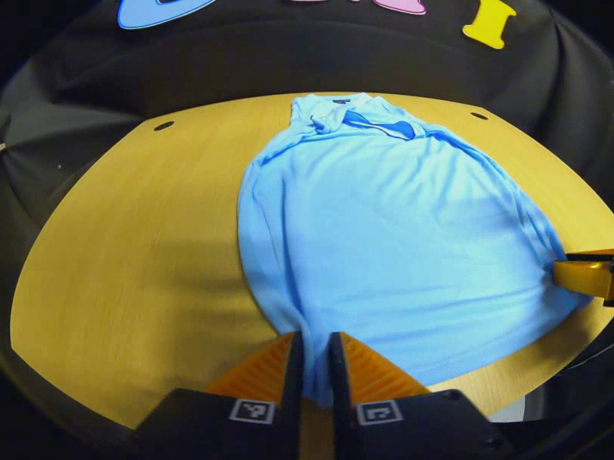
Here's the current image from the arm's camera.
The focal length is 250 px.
In this photo, does the shirt at column 390, row 228 lie less than 30 cm from the point the shot was taken from? (yes/no)
Yes
In this photo, does the spot at column 498, row 228 lie less than 30 cm from the point the shot was taken from? (yes/no)
Yes
In this photo, does the spot at column 224, row 203 lie less than 60 cm from the point the shot was taken from? (yes/no)
Yes
In this photo, does the spot at column 507, row 235 lie less than 10 cm from the point the shot was taken from? (yes/no)
No
In this photo, does the spot at column 251, row 310 lie less than 40 cm from the point the shot was taken from? (yes/no)
Yes
In this photo, does the spot at column 245, row 354 lie less than 7 cm from the point the shot was taken from? (yes/no)
No
